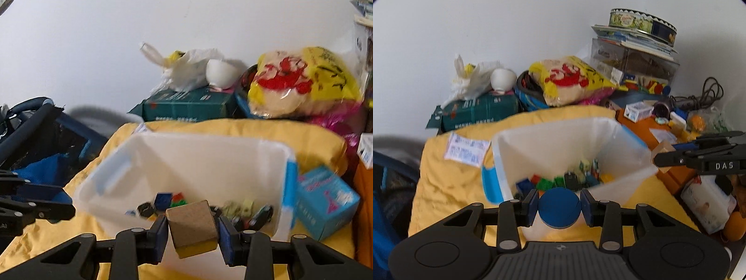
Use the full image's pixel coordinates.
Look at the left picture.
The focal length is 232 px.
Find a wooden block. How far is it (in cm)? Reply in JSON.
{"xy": [192, 229], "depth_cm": 12.8}
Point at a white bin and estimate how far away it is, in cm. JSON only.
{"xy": [270, 157], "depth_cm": 32.1}
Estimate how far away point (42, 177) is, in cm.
65.5
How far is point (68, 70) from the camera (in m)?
0.950
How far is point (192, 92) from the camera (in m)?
0.670
